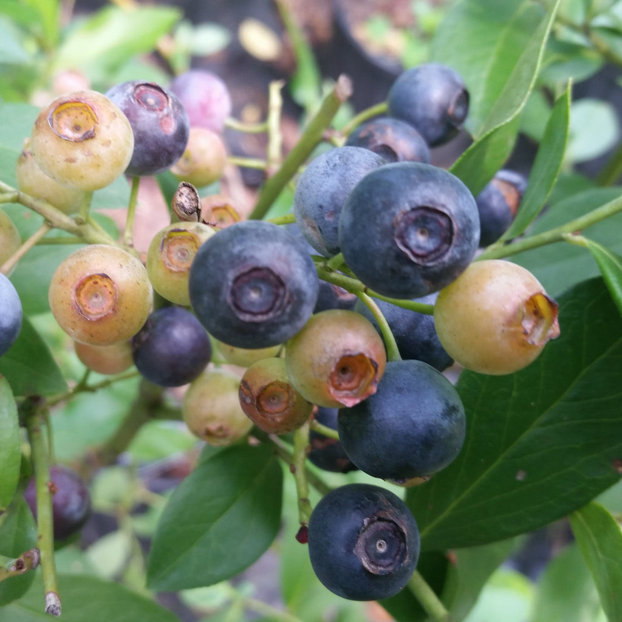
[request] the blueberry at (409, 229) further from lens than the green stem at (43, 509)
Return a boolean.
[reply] False
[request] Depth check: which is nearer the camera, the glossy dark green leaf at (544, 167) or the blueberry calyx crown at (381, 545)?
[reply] The blueberry calyx crown.
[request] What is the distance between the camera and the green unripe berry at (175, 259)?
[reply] Approx. 11.4 centimeters.
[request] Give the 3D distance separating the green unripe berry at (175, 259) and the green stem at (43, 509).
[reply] Approx. 4.0 centimeters.
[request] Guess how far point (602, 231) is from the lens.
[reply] Approx. 15.8 centimeters.
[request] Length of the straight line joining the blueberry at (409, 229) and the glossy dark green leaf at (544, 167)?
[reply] Approx. 4.9 centimeters.
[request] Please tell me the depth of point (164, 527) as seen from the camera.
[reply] Approx. 14.4 centimeters.
